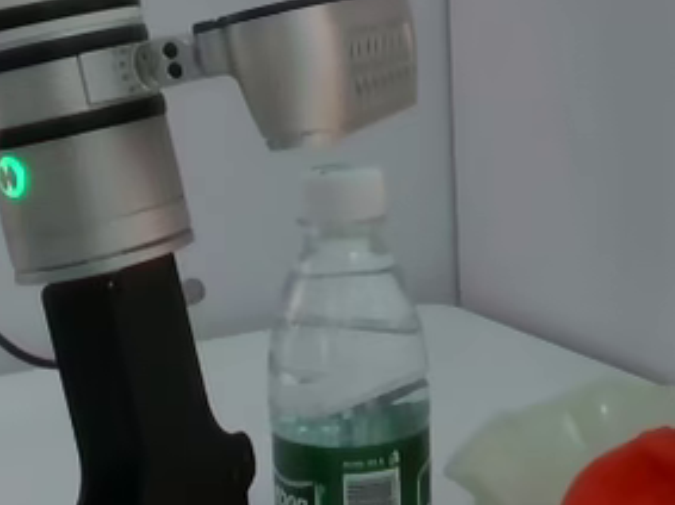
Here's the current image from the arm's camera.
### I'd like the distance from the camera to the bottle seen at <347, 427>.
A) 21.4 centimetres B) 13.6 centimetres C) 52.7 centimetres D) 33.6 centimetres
C) 52.7 centimetres

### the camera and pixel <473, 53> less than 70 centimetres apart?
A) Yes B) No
B) No

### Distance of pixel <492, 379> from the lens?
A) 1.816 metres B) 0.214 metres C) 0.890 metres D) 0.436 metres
C) 0.890 metres

